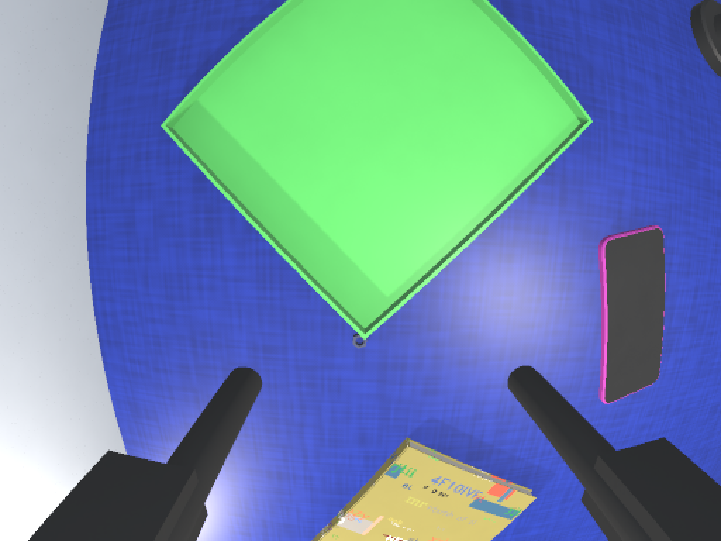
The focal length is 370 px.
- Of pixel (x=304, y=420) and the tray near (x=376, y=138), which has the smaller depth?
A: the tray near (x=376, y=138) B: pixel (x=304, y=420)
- A
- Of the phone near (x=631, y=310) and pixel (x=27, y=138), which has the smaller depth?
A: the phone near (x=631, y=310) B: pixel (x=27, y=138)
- A
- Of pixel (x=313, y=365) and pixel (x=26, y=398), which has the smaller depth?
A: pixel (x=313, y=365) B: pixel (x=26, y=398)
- A
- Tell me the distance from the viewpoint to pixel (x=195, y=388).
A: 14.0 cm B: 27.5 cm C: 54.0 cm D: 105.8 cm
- B
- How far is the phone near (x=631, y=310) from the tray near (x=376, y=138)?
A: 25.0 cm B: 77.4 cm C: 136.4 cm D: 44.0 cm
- A
